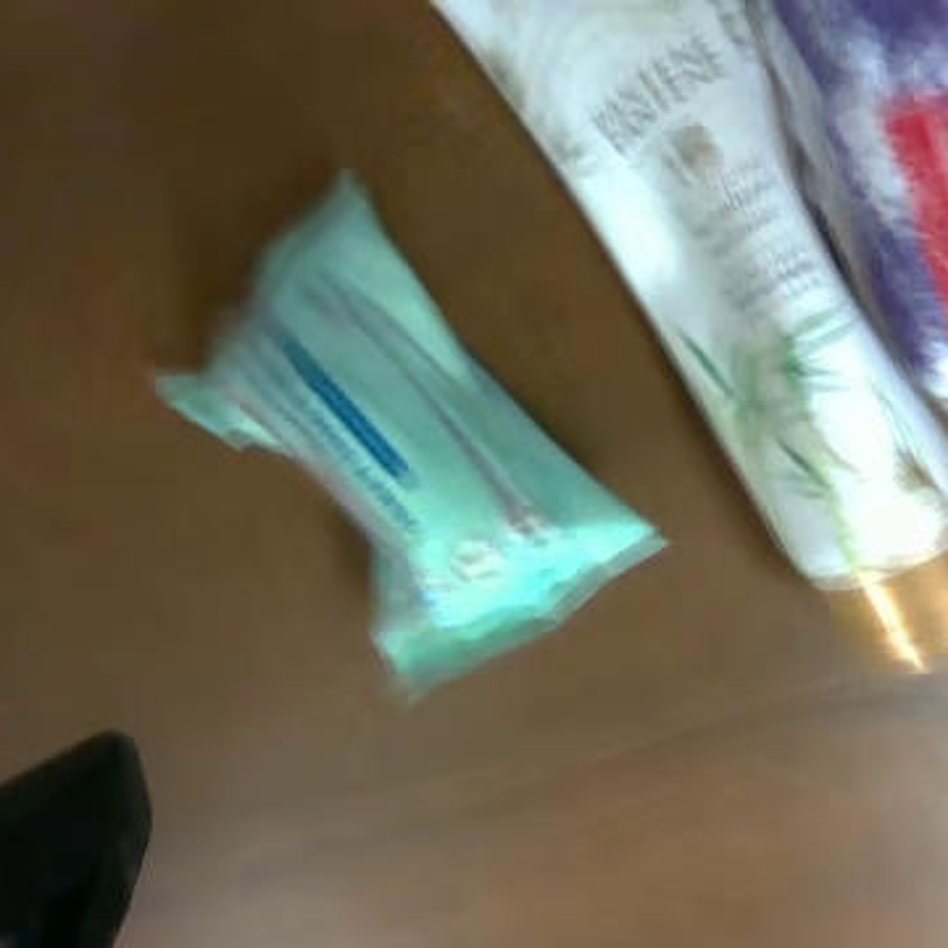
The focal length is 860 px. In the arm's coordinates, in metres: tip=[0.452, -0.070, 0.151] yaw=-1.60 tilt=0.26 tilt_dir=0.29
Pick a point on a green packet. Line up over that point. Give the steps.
Green packet: at (346, 385)
Where the gripper would land: (612, 522)
Gap right in the image ≈ -0.064 m
Gap up in the image ≈ 0.034 m
Image right, in the arm's axes = (cos(yaw), sin(yaw)) = (cos(-1.60), sin(-1.60)) = (-0.029, -1.000)
Image up, in the arm's axes = (-sin(yaw), cos(yaw)) = (1.000, -0.029)
Move = gap right × image right + gap up × image up = -0.064 × (-0.029, -1.000) + 0.034 × (1.000, -0.029) = (0.036, 0.063) m
Target = tip + move = (0.452, -0.070) + (0.036, 0.063) = (0.488, -0.007) m
Length of the move = √(0.036² + 0.063²) = 0.073 m
Lined up before moving (within 0.02 m)? 0.073 ≥ 0.02, so no
